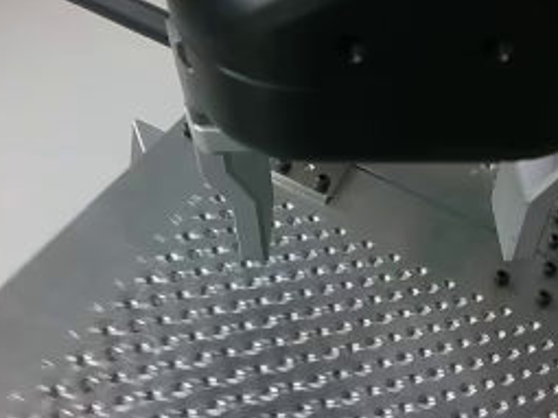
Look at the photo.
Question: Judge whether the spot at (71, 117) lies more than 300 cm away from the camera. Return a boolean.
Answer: false

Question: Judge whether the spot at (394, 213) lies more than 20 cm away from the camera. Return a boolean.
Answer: true

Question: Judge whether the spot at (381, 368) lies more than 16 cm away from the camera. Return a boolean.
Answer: true

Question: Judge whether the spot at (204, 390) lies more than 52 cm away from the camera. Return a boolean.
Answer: false

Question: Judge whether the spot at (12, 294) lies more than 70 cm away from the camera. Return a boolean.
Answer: false

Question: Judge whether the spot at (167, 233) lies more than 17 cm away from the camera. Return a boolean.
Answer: true

